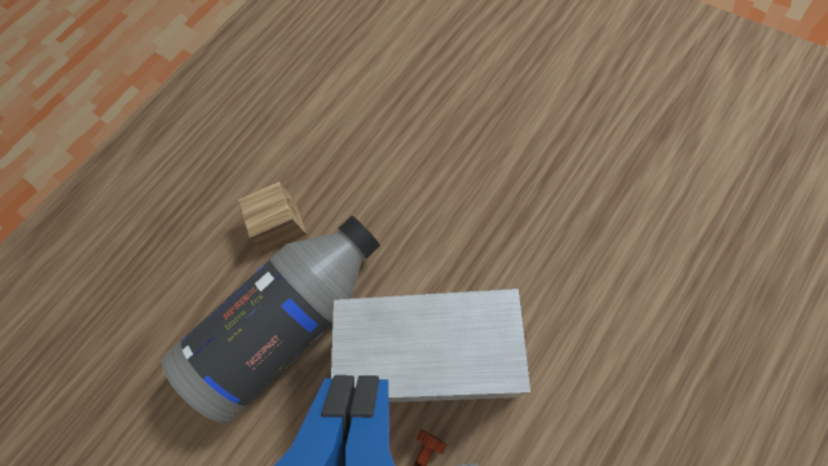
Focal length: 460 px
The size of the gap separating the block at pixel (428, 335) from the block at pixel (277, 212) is 86 mm.
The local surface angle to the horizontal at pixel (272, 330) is 35°.
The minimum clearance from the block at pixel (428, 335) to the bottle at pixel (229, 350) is 8 mm.
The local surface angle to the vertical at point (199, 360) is 88°.
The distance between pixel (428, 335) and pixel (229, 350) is 123 mm.
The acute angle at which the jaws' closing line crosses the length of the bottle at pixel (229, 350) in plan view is 45°.
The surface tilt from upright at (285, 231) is 0°.
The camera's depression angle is 67°.
